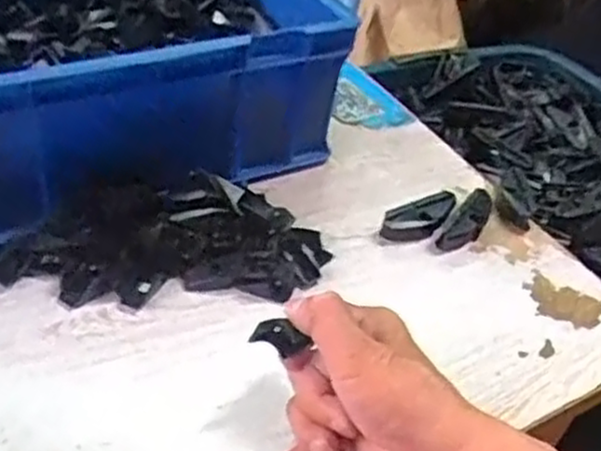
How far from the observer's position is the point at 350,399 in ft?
1.187

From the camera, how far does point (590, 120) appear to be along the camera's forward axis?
34.95 inches

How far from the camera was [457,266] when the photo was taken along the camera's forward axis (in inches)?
21.74

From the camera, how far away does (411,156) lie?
67.5cm

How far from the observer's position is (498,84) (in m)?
0.898

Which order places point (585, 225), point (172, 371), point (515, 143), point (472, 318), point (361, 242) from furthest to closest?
1. point (515, 143)
2. point (585, 225)
3. point (361, 242)
4. point (472, 318)
5. point (172, 371)

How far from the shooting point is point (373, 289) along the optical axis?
0.523 m

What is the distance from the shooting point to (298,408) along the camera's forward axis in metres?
0.407

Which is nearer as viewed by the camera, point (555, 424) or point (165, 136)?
point (555, 424)

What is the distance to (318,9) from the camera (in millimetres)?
620

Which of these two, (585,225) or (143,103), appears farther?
(585,225)

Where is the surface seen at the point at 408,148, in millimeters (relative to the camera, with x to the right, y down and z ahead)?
(100, -69, 683)

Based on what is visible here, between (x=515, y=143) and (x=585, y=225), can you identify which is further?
(x=515, y=143)

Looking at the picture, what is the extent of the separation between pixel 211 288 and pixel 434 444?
215 millimetres

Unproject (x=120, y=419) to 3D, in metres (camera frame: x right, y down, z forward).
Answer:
(-0.103, 0.113, 0.431)

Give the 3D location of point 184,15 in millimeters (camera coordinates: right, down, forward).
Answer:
(-98, -180, 669)

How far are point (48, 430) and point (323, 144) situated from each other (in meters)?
0.329

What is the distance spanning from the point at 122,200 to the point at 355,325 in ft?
0.703

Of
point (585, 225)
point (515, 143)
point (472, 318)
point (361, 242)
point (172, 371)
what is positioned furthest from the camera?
point (515, 143)

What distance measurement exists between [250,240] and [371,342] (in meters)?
0.174

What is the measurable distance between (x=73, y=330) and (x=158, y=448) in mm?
104

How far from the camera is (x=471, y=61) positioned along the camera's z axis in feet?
3.017

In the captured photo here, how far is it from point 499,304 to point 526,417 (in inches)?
3.80
